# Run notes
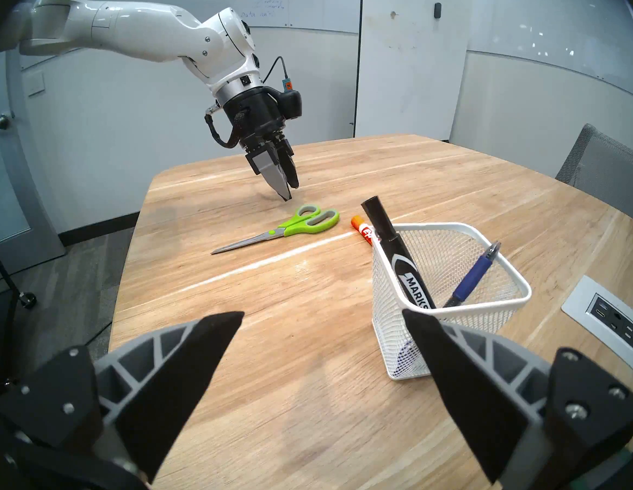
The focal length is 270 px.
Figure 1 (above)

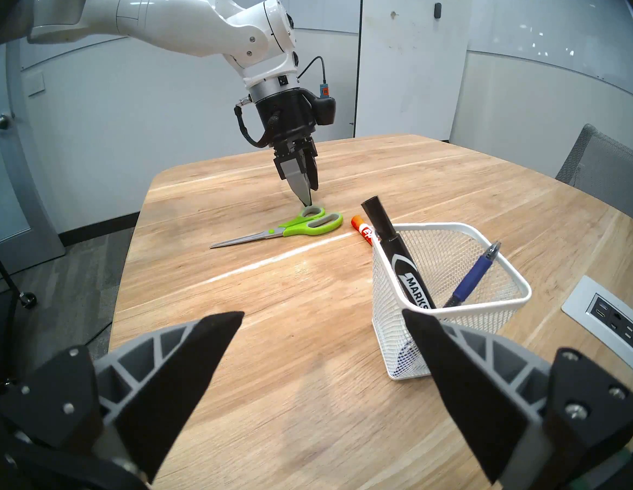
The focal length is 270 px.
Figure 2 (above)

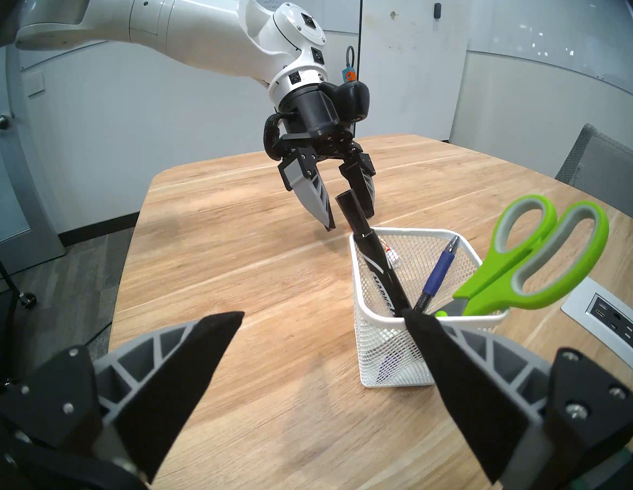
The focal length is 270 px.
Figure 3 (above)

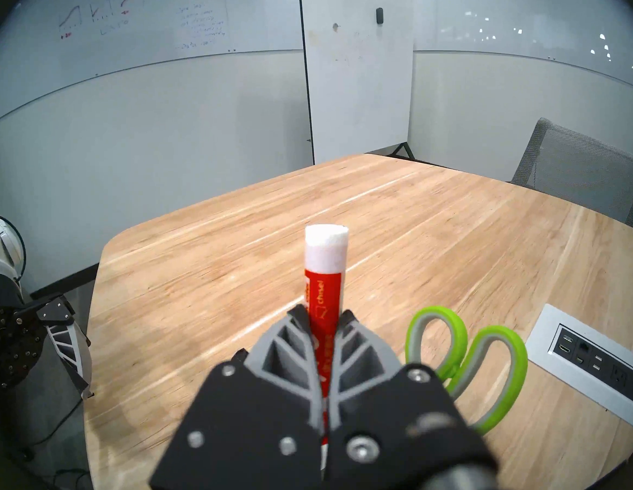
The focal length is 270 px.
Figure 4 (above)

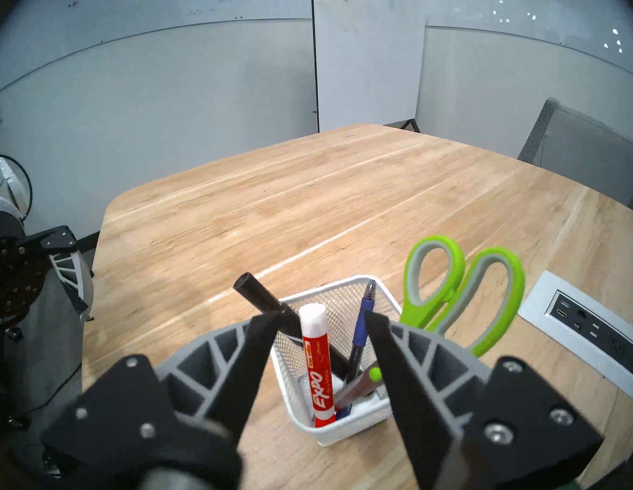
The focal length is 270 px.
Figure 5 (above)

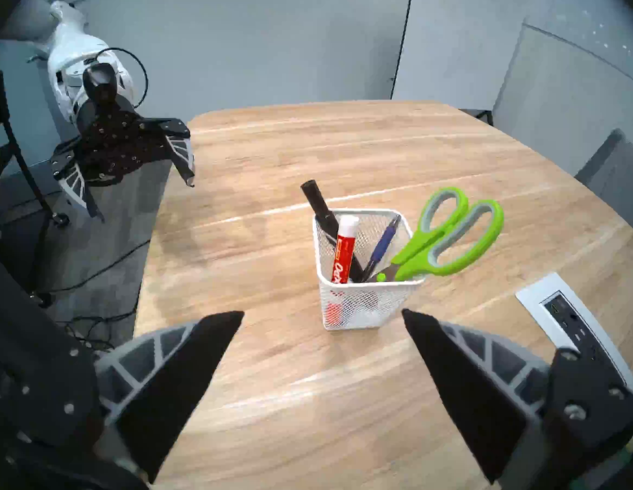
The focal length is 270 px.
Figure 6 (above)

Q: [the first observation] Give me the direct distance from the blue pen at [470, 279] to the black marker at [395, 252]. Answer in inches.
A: 2.4 inches
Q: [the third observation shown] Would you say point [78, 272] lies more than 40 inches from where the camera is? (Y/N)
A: Y
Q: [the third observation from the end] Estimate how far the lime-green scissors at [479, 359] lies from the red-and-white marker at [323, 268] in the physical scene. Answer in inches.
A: 4.1 inches
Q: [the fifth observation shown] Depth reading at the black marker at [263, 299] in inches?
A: 6.9 inches
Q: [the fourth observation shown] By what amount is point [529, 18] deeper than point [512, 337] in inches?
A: 51.5 inches
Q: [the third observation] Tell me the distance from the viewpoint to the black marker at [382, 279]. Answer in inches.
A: 7.4 inches
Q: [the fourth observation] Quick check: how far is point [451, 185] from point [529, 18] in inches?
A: 82.3 inches
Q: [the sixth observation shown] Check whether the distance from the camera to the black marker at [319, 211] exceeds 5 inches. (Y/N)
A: Y
